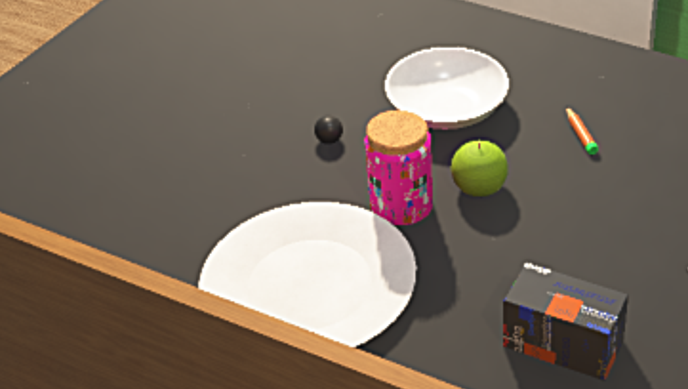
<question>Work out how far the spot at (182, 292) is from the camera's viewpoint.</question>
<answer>1.09 m</answer>
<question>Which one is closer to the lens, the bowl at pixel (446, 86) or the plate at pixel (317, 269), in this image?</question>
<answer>the plate</answer>
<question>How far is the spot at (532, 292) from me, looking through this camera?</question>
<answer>1.37 m</answer>
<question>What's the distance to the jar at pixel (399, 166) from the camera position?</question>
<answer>1.51 m</answer>
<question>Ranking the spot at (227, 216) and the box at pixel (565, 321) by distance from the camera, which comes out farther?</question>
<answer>the spot at (227, 216)</answer>
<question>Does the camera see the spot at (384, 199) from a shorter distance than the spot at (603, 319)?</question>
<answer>no</answer>
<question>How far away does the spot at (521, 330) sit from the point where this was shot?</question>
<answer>1.39 m</answer>
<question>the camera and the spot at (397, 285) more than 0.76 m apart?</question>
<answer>yes</answer>
